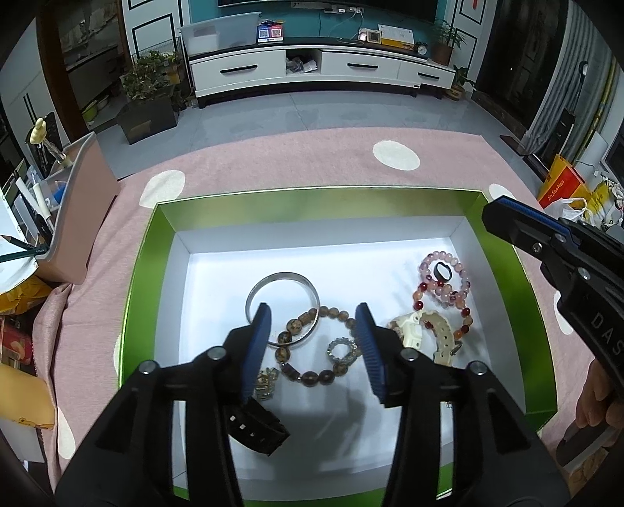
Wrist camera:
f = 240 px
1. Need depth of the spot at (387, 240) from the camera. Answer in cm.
Somewhere near 22.1 cm.
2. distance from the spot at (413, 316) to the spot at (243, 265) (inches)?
It's about 5.7 in.
